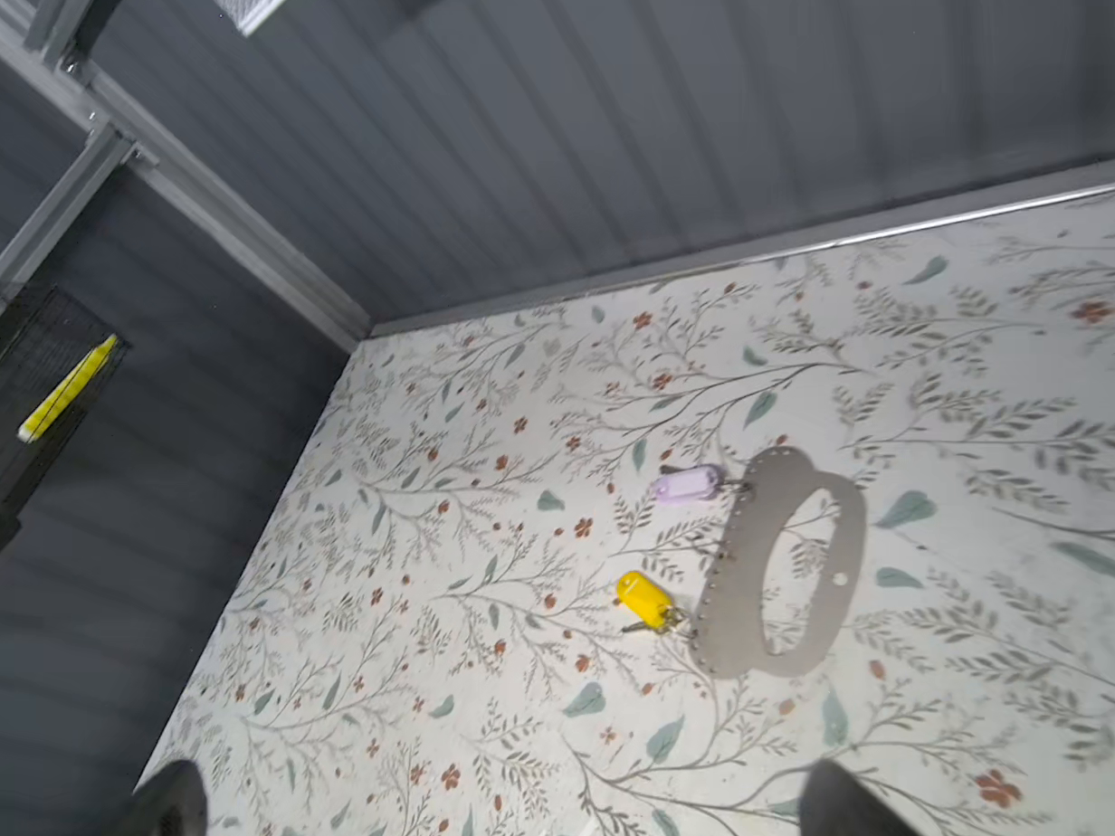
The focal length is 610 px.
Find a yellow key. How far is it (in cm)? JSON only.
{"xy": [646, 599], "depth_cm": 41.5}
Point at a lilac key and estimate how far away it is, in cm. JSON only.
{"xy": [687, 486], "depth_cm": 44.4}
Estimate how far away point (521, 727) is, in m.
0.435
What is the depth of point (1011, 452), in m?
0.332
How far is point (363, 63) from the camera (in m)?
0.544
